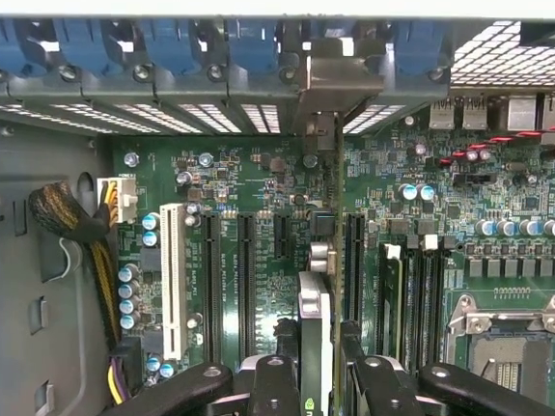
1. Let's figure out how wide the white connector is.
13 millimeters
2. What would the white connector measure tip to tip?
87 millimeters
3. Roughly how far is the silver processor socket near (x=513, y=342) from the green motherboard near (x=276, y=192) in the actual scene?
166 millimeters
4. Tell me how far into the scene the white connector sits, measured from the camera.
208 millimeters
